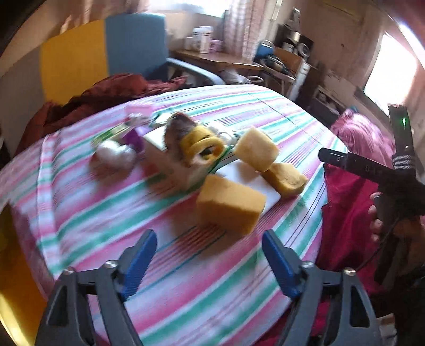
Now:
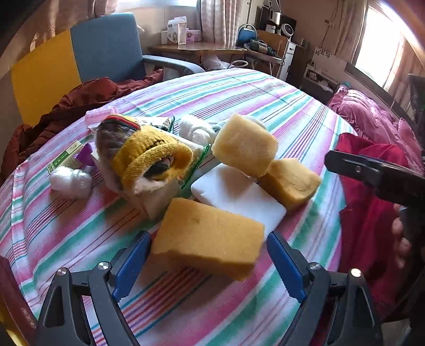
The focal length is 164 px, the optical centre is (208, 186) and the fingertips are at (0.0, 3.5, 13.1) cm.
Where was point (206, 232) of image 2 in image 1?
[232, 193]
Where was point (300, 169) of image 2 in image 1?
[293, 171]
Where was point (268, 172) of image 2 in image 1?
[270, 169]
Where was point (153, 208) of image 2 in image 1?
[191, 180]
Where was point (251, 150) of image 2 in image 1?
[260, 153]
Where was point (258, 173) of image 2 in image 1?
[262, 169]
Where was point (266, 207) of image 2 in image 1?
[266, 191]
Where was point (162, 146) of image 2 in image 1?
[211, 139]
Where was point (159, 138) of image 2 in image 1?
[209, 133]
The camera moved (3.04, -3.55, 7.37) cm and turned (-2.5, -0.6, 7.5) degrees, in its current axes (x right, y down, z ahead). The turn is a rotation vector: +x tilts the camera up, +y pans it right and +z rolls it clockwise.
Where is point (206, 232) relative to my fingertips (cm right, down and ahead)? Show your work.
In image 1: (232, 193)
Lens distortion: small
Without the rotation = (232, 193) rotated by (2.5, 0.6, -7.5) degrees = (234, 183)
Disparity in y = 183 - 232 = -49 px
Pixels from centre = 183 - 186 = -3 px
Depth = (focal length × move down - pixels from centre × move ahead) / disparity = (164 × (-3.55) - (-3) × 7.37) / (-49) = (-582.2 - (-22.11)) / (-49) = -560.09 / (-49) = 11.4 cm
Right of the camera = (x - centre x) × depth / focal length = (206 - 208) × 11.4 / 164 = -0.1 cm
Down from the camera = (y - centre y) × depth / focal length = (232 - 186) × 11.4 / 164 = 3.2 cm
Offset = (right, down, depth) - fingertips = (-0.1, 3.2, 11.4) - (0.0, 3.5, 13.1) = (-0.1, -0.3, -1.7) cm
Between the fingers? yes
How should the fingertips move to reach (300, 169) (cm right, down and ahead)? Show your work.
In image 1: (293, 171)
Lens distortion: too large to triangulate
Depth by eye ≈ 17.7 cm
Right of the camera ≈ 11.1 cm
Down from the camera ≈ -2.0 cm
Offset = (right, down, depth) - fingertips = (11.1, -2.0, 17.7) - (0.0, 3.5, 13.1) = (11.1, -5.5, 4.6) cm
Between the fingers? no
